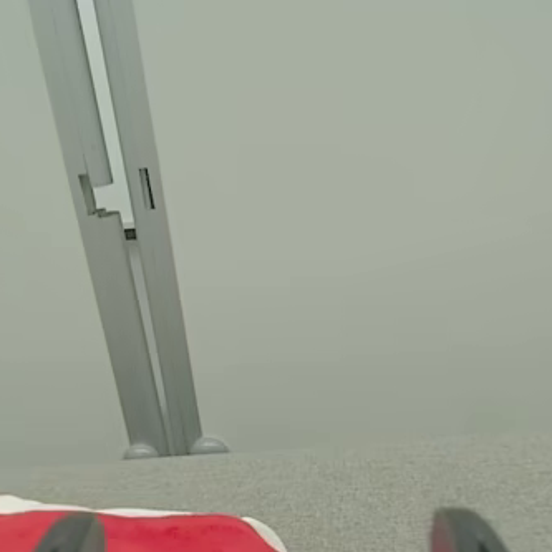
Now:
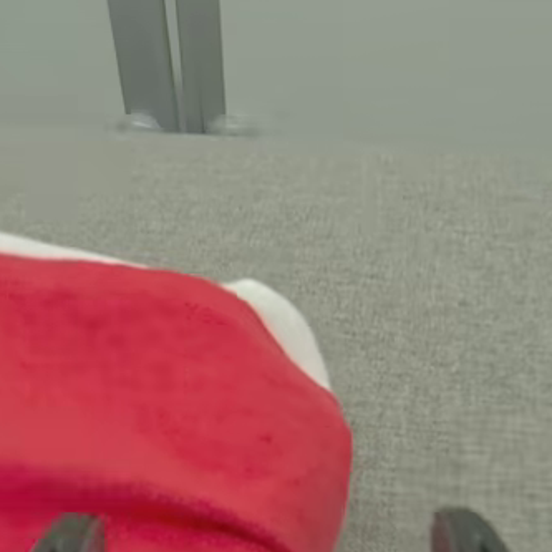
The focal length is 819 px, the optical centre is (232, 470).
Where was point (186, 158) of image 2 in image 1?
[193, 469]
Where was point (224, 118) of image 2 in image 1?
[202, 440]
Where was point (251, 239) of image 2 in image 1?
[240, 506]
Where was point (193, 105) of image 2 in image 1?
[178, 435]
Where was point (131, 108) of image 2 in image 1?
[134, 441]
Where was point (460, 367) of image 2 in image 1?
out of view
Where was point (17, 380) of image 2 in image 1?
out of view
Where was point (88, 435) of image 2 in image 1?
out of view
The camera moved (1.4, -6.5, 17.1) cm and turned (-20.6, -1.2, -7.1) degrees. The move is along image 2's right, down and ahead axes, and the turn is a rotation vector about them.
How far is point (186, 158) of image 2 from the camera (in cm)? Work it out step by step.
Same point in image 1: (193, 469)
Lens distortion: small
Corrected for the turn = (193, 469) rotated by (20.6, 1.2, 7.1) degrees = (228, 158)
Disparity in x = 228 − 186 = 42 px
Pixels from centre = 228 − 232 = -4 px
Depth = (focal length × move right − pixels from centre × move ahead) / disparity = (819 × 1.4 − (-4) × 17.1) / 42 = (1146.6 − (-68.4)) / 42 = 1215 / 42 = 28.9 cm
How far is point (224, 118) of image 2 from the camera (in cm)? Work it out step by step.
Same point in image 1: (202, 440)
Lens distortion: small
Corrected for the turn = (202, 440) rotated by (20.6, 1.2, 7.1) degrees = (241, 126)
Disparity in x = 241 − 224 = 17 px
Pixels from centre = 241 − 232 = 9 px
Depth = (focal length × move right − pixels from centre × move ahead) / disparity = (819 × 1.4 − 9 × 17.1) / 17 = (1146.6 − 153.9) / 17 = 992.7 / 17 = 58.4 cm
